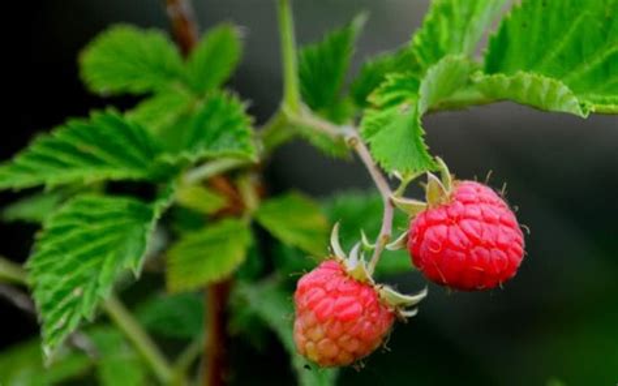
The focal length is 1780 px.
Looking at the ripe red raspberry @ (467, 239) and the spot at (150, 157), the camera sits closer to the ripe red raspberry @ (467, 239).
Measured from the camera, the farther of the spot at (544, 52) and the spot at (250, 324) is the spot at (250, 324).
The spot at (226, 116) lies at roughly 30.4 centimeters from the camera.
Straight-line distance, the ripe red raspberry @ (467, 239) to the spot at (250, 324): 9.3 centimeters.
